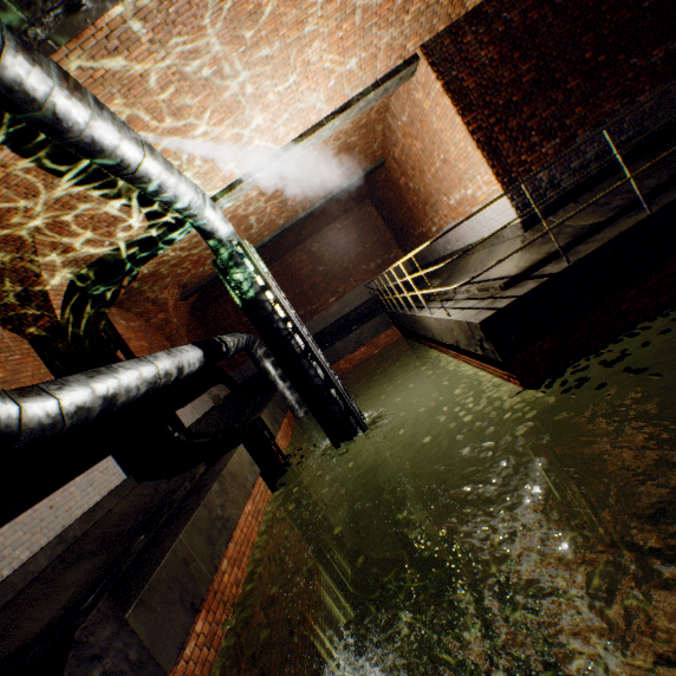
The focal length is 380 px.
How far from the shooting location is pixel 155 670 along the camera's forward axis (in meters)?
3.19

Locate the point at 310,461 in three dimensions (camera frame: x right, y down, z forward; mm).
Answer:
(-846, 3699, 11200)

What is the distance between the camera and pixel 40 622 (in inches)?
155

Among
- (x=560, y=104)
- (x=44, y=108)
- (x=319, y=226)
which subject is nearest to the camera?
(x=44, y=108)

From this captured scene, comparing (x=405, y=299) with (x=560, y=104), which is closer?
(x=560, y=104)

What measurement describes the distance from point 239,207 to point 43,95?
268 inches

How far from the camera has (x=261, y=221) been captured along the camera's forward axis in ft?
37.9

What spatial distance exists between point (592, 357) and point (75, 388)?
6.33 metres

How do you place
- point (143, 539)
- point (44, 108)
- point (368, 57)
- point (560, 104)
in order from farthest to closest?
point (560, 104)
point (368, 57)
point (143, 539)
point (44, 108)

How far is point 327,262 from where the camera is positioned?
17.4 meters

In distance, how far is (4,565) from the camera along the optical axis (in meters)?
4.67

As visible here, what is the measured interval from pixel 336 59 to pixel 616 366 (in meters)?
6.46

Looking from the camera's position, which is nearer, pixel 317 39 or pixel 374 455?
pixel 317 39

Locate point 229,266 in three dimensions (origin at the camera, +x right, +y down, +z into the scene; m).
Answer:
(-2.16, -1.42, 7.48)

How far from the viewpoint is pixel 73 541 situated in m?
5.57

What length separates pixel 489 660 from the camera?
628cm

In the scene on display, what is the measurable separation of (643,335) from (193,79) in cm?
705

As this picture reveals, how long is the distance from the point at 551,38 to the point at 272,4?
559 cm

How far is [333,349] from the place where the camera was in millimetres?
15433

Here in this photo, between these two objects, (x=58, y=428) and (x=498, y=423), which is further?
(x=498, y=423)

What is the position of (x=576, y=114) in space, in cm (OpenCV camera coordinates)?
(446, -420, 737)

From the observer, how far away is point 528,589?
6920 mm

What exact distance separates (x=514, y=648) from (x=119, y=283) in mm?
10678
